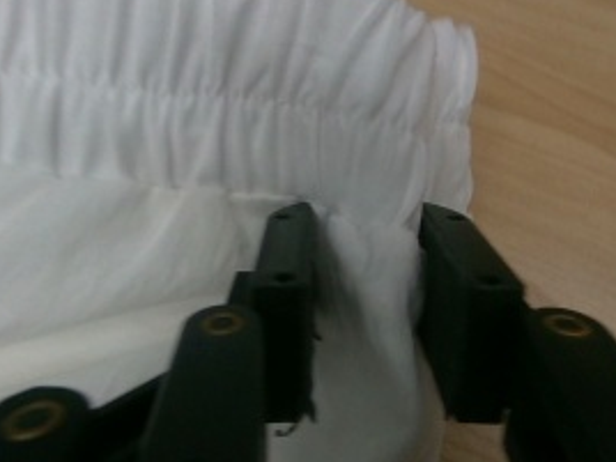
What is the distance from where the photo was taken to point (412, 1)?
16.4 cm

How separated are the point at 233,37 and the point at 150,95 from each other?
2.9 cm

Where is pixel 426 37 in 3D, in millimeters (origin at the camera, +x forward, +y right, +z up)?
(128, 31, 50)

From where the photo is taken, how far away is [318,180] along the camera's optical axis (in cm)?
12.5

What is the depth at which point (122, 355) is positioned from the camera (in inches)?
4.23

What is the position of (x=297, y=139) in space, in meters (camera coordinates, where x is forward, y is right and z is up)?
(0.131, -0.003, 0.024)

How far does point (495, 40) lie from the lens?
0.513 feet

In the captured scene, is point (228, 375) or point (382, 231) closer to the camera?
point (228, 375)

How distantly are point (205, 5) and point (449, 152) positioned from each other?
8.1cm

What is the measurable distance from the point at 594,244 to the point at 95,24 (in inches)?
5.96

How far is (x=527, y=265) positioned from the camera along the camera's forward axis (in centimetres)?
12.7

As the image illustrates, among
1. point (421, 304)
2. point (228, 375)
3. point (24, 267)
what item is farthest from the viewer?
point (24, 267)

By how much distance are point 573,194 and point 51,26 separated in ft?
0.511

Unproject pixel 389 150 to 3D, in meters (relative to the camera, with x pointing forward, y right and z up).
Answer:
(0.119, 0.020, 0.019)

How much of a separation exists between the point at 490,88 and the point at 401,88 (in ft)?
0.133

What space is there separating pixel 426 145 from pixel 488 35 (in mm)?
62

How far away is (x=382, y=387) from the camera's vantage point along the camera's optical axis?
90 mm

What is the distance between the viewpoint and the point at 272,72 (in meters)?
0.137

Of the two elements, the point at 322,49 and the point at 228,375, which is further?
the point at 322,49

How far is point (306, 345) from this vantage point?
3.06 inches

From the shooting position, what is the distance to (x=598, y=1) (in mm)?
162

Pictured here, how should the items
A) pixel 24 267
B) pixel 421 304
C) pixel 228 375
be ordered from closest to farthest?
pixel 228 375
pixel 421 304
pixel 24 267

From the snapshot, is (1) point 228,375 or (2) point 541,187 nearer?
(1) point 228,375
